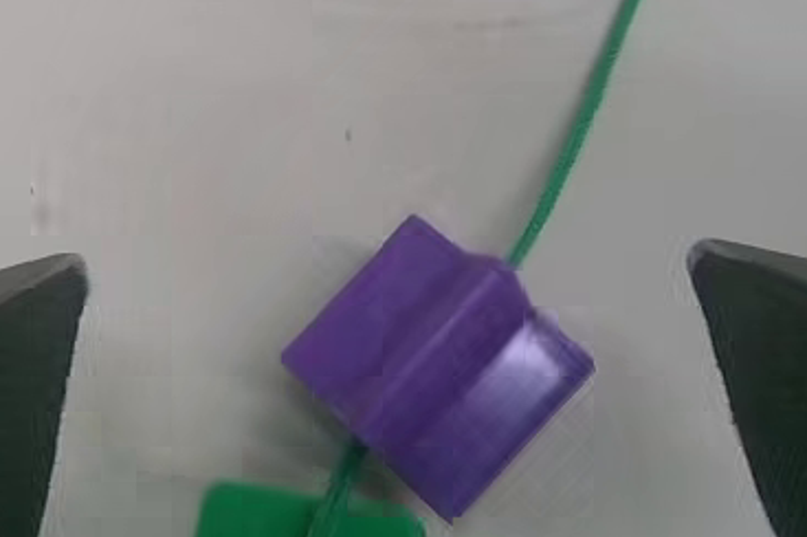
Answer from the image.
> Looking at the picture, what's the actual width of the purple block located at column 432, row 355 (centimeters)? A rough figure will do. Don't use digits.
Three centimetres
